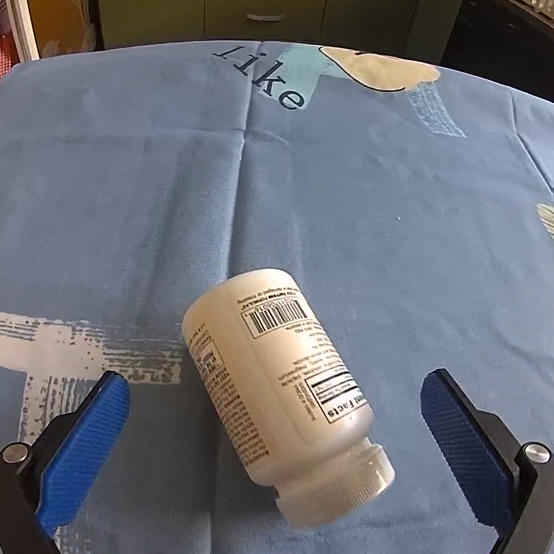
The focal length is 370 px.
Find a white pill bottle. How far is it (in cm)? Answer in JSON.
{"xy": [295, 414], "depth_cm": 9.7}
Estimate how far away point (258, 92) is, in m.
0.252
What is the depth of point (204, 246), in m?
0.179
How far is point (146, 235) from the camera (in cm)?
18.0
